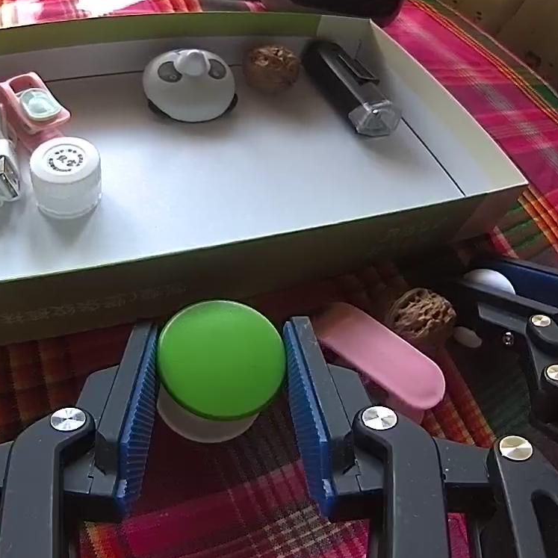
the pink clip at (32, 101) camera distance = 18 cm.
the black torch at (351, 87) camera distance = 23 cm.
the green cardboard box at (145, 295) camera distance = 13 cm.
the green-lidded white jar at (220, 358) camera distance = 11 cm.
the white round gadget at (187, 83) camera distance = 21 cm.
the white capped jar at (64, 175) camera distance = 16 cm.
